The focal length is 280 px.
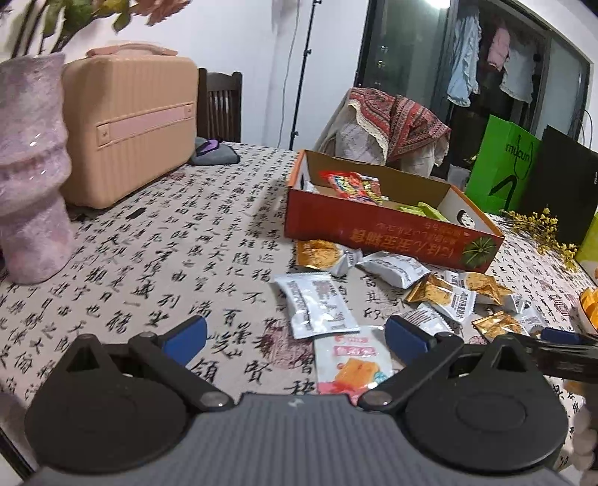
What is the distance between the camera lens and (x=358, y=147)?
1172 millimetres

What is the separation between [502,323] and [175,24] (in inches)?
39.64

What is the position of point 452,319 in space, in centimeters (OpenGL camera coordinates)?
(17.6, -8.0, -27.4)

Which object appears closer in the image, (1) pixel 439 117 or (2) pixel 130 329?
(2) pixel 130 329

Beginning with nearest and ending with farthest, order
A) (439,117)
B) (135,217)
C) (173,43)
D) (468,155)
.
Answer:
(135,217) < (173,43) < (439,117) < (468,155)

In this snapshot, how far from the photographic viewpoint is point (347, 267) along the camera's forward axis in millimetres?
320

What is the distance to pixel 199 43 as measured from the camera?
2.367 feet

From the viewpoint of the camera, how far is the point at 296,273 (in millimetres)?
298

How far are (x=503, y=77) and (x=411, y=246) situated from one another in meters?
3.223

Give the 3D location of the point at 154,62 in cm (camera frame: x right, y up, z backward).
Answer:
(-22.8, 29.9, -33.1)

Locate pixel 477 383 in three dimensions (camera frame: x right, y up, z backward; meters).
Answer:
(0.048, -0.036, -0.057)

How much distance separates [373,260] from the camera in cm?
33.8

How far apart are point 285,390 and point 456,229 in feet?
0.983

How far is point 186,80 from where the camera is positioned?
439 mm

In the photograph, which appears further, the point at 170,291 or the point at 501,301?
the point at 501,301

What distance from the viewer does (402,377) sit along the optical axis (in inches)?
2.68

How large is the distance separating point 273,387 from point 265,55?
72.35 inches

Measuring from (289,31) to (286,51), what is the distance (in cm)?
15.3

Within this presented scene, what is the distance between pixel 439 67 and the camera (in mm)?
1600

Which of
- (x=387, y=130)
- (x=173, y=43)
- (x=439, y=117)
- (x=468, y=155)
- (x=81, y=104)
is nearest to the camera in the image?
(x=81, y=104)

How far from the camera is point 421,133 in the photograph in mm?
1134

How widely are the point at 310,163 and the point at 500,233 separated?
0.374 meters

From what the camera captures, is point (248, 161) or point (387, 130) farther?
point (387, 130)
